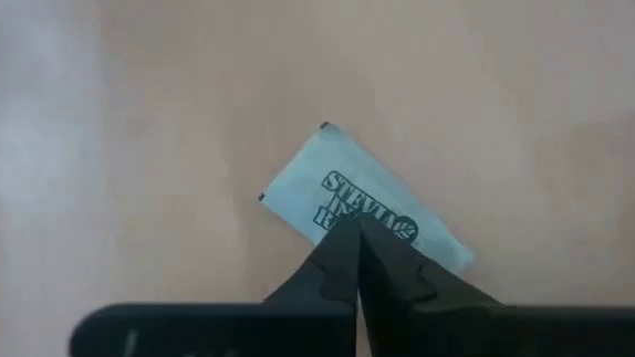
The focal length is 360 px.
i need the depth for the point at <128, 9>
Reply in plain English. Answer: Depth: 12.9 centimetres.
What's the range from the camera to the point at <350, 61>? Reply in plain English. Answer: The camera is 10.9 centimetres from the point at <350, 61>.
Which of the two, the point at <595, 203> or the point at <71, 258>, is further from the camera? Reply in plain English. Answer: It would be the point at <71, 258>.
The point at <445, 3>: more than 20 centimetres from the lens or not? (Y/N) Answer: N.
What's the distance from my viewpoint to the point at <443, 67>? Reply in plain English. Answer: I'd say 10.4 centimetres.
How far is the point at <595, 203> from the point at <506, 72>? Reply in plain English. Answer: roughly 4.2 centimetres
